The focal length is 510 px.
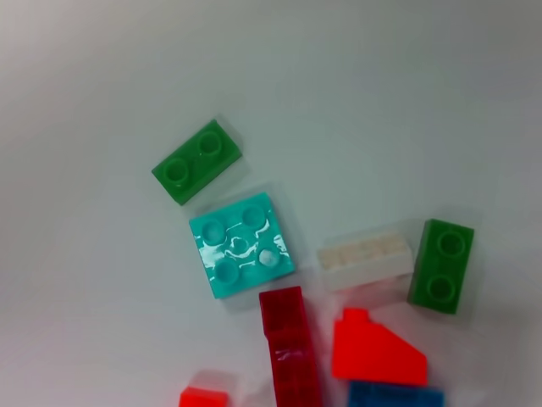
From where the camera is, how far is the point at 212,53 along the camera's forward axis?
20.8 centimetres

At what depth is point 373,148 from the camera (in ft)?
0.652

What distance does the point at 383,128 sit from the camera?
20.0 cm

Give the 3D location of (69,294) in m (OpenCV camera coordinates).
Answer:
(-0.079, 0.034, 0.197)

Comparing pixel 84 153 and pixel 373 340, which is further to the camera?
pixel 84 153

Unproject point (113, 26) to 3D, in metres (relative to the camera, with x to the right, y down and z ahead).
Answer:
(-0.067, -0.074, 0.212)

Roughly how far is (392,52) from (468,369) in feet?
0.403

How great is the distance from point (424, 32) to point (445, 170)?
0.056m

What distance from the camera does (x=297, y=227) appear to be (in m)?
0.196

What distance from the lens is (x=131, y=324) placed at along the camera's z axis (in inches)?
7.65

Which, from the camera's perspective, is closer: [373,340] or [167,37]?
[373,340]

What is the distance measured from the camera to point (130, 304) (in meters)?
0.195

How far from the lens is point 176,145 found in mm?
203

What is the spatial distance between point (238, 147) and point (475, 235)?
0.096m

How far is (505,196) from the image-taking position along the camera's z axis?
19.3 cm

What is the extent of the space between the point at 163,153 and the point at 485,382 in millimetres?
147

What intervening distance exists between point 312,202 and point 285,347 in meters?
0.055

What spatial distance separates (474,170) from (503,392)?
0.080 metres

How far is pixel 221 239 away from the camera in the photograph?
18.7 centimetres

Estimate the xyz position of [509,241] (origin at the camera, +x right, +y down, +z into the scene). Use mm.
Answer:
(86, 13, 191)
